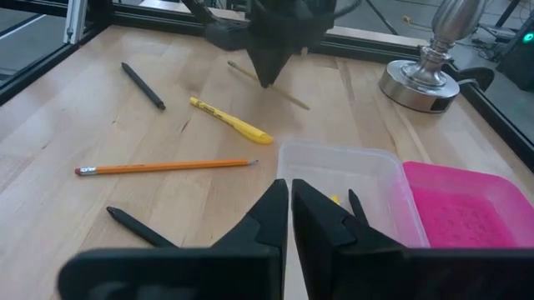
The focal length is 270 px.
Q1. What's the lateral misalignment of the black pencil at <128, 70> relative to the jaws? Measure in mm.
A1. 227 millimeters left to line up with the black pencil at <128, 70>.

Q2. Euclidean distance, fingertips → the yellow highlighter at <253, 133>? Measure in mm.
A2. It measures 241 millimeters.

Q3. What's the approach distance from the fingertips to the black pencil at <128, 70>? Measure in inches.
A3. It's 13.4 inches.

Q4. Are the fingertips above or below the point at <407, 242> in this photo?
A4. In the photo, the fingertips are above the point at <407, 242>.

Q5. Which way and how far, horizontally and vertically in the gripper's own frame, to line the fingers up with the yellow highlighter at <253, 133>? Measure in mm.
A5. The in-plane displacement from the gripper axis to the yellow highlighter at <253, 133> amounts to 28 millimeters left and 47 millimeters down.

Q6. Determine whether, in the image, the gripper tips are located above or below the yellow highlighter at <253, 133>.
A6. The gripper tips appear below the yellow highlighter at <253, 133> in the image.

